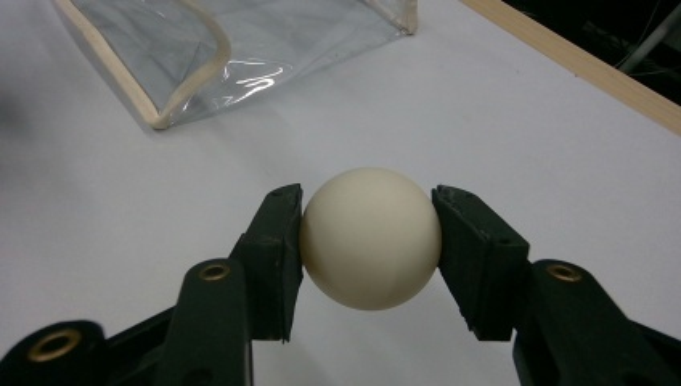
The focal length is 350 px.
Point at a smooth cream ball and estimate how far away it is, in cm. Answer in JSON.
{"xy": [370, 227], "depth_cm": 7.3}
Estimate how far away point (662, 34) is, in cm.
117.3
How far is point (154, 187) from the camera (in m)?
0.203
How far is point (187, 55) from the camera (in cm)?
27.0
